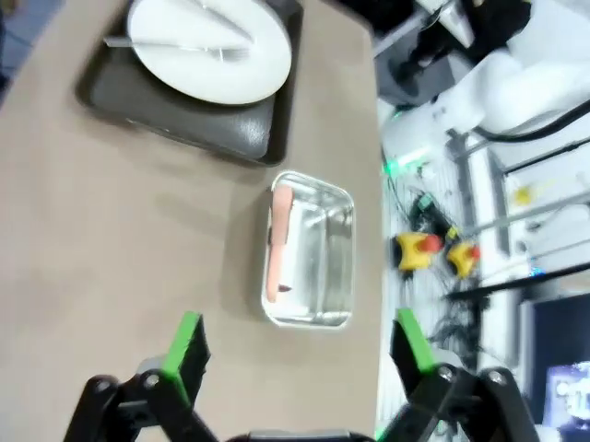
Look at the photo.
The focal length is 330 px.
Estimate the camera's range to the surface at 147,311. 32.8 centimeters
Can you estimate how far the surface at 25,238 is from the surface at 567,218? 182.8 centimeters
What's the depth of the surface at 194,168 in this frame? 39.8 centimeters
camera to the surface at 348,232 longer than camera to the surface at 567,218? no
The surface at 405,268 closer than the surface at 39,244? no
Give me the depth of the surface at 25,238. 26.9 centimeters
